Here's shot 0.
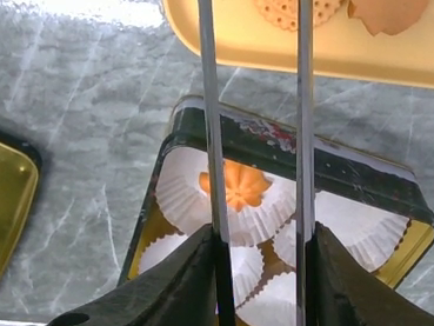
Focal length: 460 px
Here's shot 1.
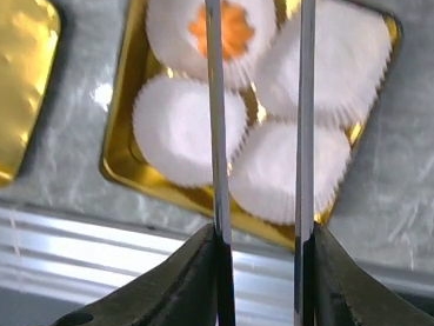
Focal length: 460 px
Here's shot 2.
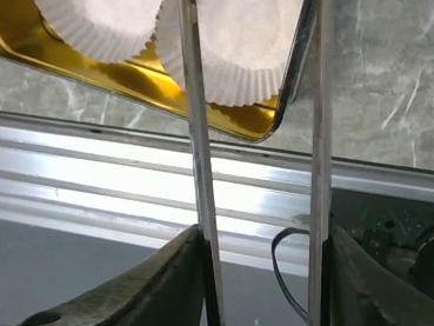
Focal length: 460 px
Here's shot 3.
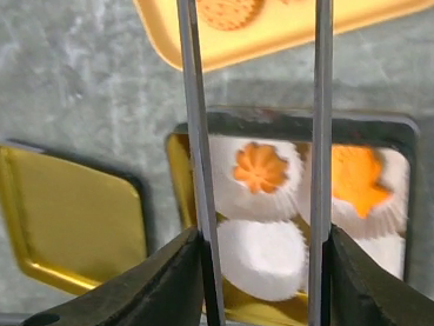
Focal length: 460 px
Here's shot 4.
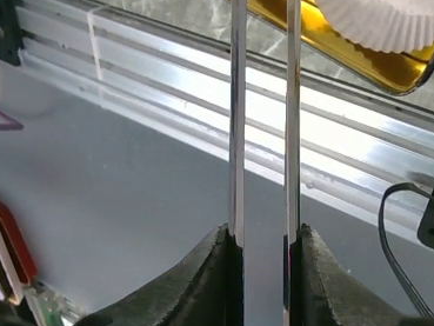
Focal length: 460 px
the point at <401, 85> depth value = 21.7 centimetres.
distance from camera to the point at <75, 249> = 66.1 centimetres.
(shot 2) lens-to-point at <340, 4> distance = 24.8 centimetres.
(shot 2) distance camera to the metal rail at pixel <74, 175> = 37.2 centimetres.
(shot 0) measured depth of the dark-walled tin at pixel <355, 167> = 27.6 centimetres.
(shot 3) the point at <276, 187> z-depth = 35.9 centimetres.
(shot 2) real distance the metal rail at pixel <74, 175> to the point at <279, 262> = 17.0 centimetres.
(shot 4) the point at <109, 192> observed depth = 53.0 centimetres.
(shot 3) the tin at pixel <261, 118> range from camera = 32.6 centimetres.
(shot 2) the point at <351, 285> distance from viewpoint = 9.1 centimetres.
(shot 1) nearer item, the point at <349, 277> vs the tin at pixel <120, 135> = The point at <349, 277>.
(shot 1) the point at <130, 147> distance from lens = 36.9 centimetres.
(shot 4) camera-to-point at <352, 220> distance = 33.9 centimetres.
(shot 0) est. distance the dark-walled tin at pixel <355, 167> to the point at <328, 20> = 8.8 centimetres.
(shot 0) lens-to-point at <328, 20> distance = 24.7 centimetres.
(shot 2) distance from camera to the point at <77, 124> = 34.9 centimetres.
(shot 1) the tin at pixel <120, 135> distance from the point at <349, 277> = 28.5 centimetres.
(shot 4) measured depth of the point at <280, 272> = 42.0 centimetres.
